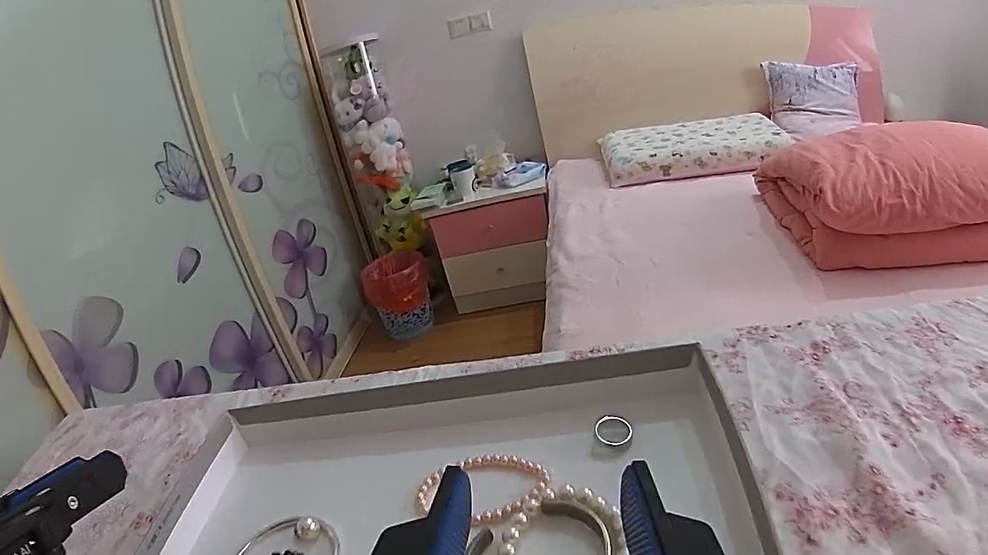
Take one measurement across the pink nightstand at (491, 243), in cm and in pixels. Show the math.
Real size ≈ 45.9 cm
Opposite edges: (482, 190), (503, 306)
Apparent size = √((503 - 482)² + (306 - 190)²) = 118 px
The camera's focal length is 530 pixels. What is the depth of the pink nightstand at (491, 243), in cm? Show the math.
Depth = focal length × real size / apparent size = 530 × 45.9 / 118 = 206.2 cm
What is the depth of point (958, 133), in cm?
88.2
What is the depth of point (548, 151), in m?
1.982
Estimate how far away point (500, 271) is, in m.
1.986
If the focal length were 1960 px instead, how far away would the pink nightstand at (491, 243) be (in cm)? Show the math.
Depth = focal length × real size / apparent size = 1960 × 45.9 / 118 = 762.4 cm
